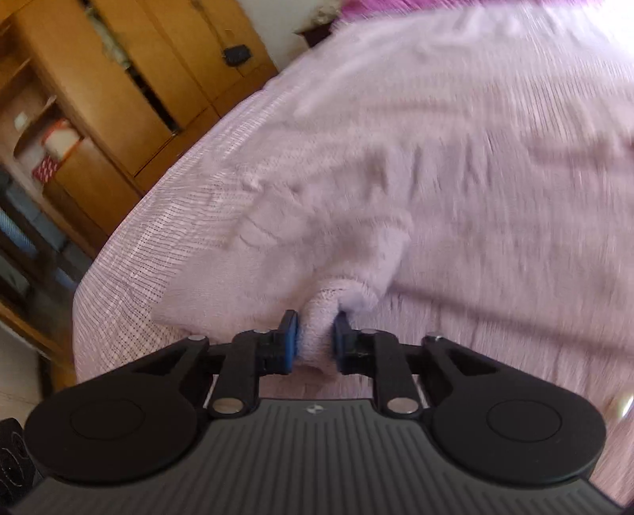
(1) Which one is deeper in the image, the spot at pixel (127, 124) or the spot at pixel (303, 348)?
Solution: The spot at pixel (127, 124)
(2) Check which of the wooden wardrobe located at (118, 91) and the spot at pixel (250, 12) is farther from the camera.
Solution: The spot at pixel (250, 12)
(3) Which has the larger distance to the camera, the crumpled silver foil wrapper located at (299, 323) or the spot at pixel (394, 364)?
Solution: Not in frame
